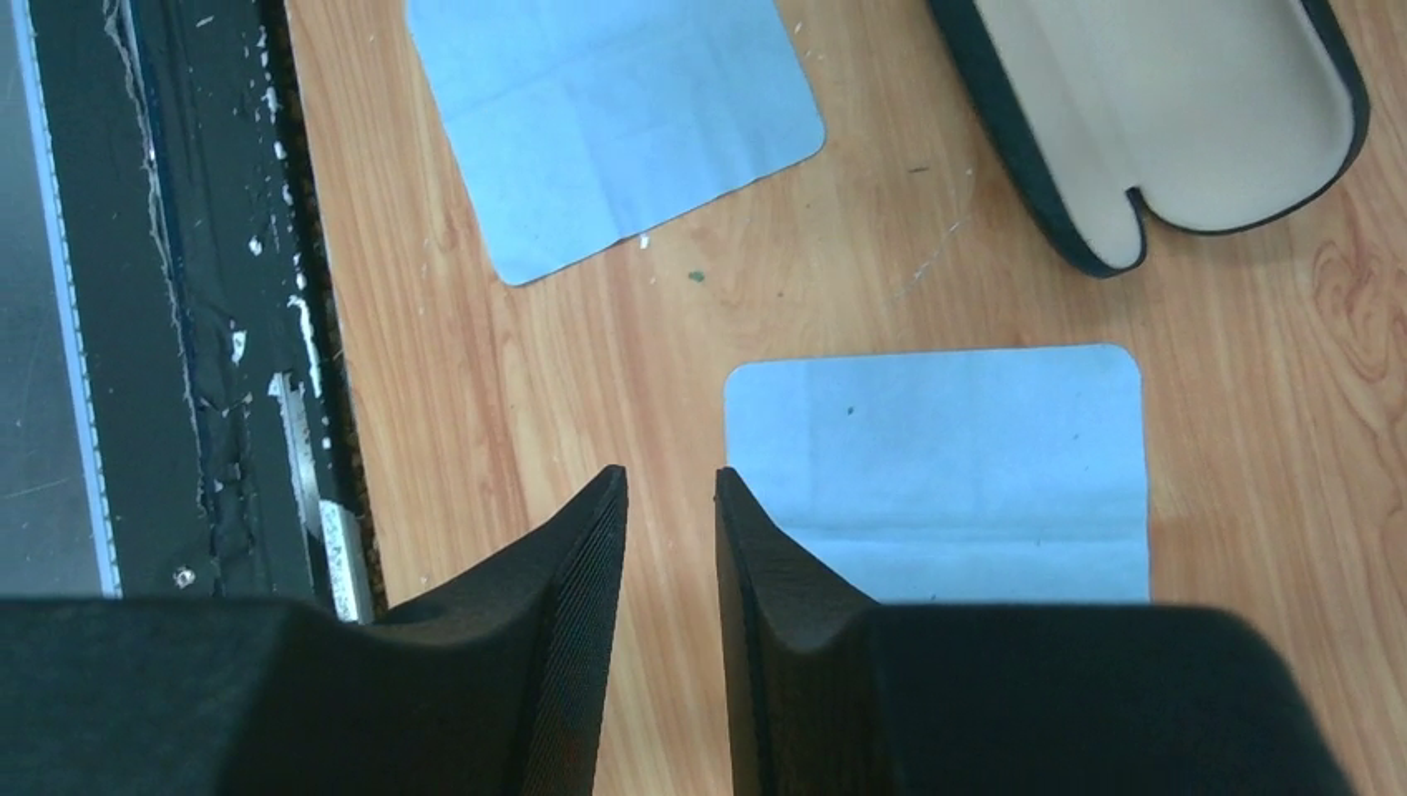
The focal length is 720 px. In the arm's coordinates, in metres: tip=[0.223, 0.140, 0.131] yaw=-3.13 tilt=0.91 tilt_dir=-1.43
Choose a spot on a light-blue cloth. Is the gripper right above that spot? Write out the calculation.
Light-blue cloth: pixel (628, 106)
Where the gripper would land: (737, 456)
Offset right in the image ≈ -0.041 m
Offset up in the image ≈ 0.134 m
Image right, in the arm's axes = (cos(yaw), sin(yaw)) = (cos(-3.13), sin(-3.13)) = (-1.000, -0.012)
Image up, in the arm's axes = (-sin(yaw), cos(yaw)) = (0.012, -1.000)
Move = offset right · image right + offset up · image up = -0.041 · (-1.000, -0.012) + 0.134 · (0.012, -1.000) = (0.043, -0.134) m
New position = tip + move = (0.223, 0.140) + (0.043, -0.134) = (0.266, 0.006) m
Distance to move = √(0.043² + (-0.134)²) = 0.141 m
Lined up (within 0.02 m)? 0.141 ≥ 0.02, so no
